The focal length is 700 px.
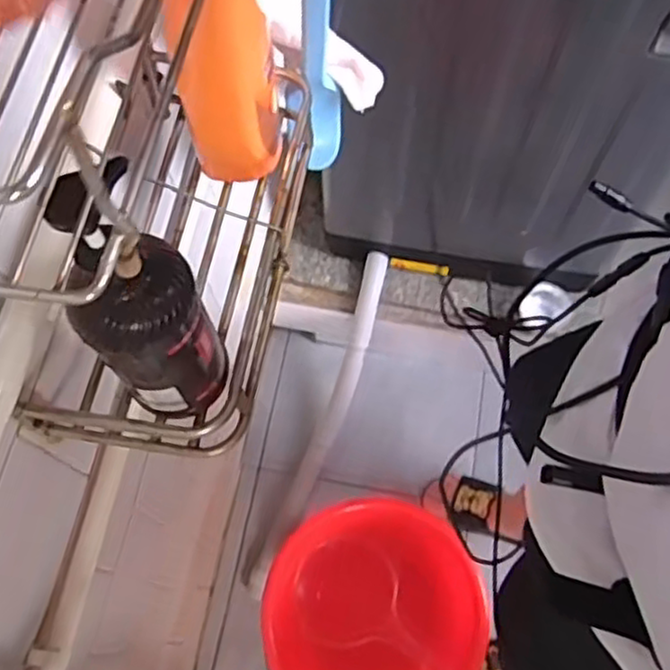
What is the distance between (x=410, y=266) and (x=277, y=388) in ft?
1.12

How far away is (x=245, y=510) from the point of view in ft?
4.15

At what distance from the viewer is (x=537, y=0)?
887 mm

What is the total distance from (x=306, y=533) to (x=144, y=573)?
10.08 inches

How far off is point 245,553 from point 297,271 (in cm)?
51.4

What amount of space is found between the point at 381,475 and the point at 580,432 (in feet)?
2.84

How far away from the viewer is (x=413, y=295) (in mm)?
1273

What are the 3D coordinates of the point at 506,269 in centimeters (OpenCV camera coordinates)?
(29.2, -11.1, 120.1)

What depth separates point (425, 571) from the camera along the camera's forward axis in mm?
1018

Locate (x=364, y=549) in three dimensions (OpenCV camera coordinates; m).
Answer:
(0.043, 0.315, 1.032)

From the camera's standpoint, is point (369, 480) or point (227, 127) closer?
point (227, 127)

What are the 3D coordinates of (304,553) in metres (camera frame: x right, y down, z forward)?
(-0.045, 0.319, 1.022)

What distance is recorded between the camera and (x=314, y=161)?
665 millimetres

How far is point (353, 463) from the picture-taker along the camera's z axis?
130.7cm

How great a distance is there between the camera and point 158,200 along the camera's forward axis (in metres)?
0.53

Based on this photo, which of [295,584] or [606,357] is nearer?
[606,357]

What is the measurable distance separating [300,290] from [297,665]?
0.63 m

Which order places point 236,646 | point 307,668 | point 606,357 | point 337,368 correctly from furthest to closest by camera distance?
point 337,368 → point 236,646 → point 307,668 → point 606,357

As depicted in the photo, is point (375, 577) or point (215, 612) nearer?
point (375, 577)

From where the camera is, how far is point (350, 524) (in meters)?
1.02

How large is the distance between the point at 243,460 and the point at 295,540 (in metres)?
0.29

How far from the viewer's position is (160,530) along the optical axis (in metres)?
0.91

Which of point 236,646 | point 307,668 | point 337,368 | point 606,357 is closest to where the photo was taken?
point 606,357
